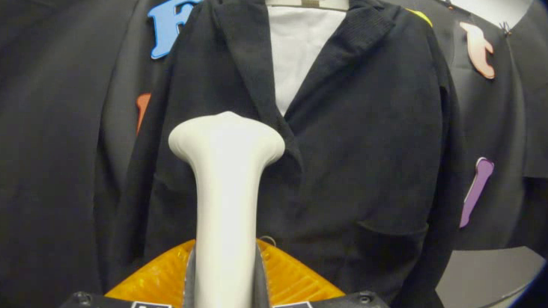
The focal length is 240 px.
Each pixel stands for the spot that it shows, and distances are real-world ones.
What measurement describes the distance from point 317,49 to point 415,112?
5.85 inches

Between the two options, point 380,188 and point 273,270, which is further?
point 380,188

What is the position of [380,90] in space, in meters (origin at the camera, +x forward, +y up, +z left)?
(0.256, 0.083, -0.130)

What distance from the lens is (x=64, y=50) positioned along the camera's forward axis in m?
0.479

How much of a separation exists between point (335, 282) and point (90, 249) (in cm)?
91.5

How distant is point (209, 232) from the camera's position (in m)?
0.116

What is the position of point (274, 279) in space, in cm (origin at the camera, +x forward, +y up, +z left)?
(10.0, -6.8, -0.3)

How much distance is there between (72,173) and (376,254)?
2.815 ft

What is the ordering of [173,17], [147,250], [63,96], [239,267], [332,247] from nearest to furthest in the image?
1. [239,267]
2. [332,247]
3. [147,250]
4. [63,96]
5. [173,17]

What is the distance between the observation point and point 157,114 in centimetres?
30.5

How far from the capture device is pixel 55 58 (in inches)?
17.83

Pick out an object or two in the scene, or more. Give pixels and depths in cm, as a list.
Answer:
- garment steamer (225,232): 11.6 cm

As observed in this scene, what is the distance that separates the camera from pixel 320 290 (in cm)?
8.8

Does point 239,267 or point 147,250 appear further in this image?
point 147,250

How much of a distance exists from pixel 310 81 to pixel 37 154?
769 mm

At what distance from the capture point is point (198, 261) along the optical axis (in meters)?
0.107

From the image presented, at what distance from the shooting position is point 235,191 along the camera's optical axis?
13.1 centimetres

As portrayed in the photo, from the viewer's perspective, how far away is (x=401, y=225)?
8.97 inches
